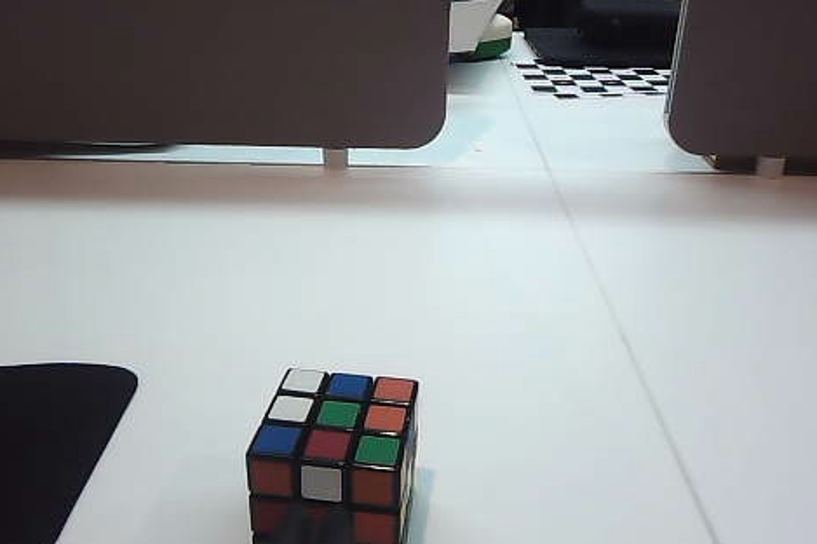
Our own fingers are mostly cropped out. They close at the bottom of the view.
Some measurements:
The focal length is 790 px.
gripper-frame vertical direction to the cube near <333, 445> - down
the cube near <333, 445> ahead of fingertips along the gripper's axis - 0.145 m
